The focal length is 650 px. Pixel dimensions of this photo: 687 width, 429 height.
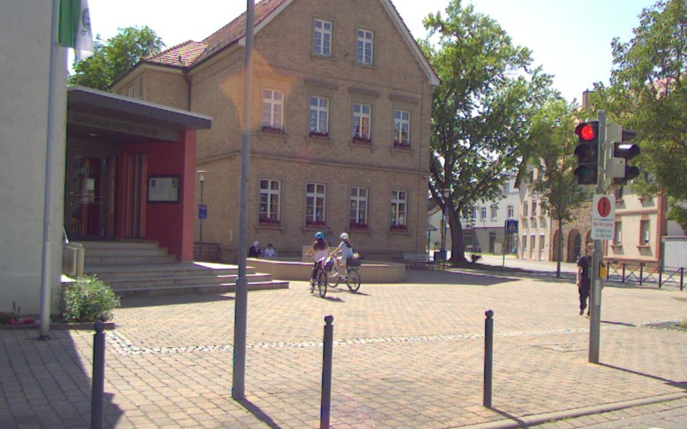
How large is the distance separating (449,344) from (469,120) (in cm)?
3266

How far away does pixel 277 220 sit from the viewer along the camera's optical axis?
30991mm

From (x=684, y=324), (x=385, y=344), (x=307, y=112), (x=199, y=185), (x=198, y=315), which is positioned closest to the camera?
(x=385, y=344)

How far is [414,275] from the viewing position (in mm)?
24529

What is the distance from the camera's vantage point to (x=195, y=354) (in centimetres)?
763

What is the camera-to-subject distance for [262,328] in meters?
9.86

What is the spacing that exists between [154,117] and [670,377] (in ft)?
43.5

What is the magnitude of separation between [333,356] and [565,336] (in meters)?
4.57

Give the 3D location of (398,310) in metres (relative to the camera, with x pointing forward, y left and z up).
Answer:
(13.00, -1.10, -1.84)

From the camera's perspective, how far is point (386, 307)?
13.2m

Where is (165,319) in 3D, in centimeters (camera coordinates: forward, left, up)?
(1006, 277, -158)

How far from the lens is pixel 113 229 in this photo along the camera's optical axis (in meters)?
18.9

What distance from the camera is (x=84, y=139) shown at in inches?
711

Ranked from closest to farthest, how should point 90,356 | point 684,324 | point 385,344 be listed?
point 90,356, point 385,344, point 684,324

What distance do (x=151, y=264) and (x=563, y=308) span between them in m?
9.47

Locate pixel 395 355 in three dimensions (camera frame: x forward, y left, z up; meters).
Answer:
(8.24, -0.66, -1.72)

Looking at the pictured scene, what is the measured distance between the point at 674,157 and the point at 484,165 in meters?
28.4

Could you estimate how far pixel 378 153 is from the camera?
34.1 meters

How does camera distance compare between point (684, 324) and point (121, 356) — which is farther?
point (684, 324)

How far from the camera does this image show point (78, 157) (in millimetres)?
20799

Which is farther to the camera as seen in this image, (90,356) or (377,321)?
(377,321)

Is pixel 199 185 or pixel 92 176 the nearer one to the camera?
pixel 92 176

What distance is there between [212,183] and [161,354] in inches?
983
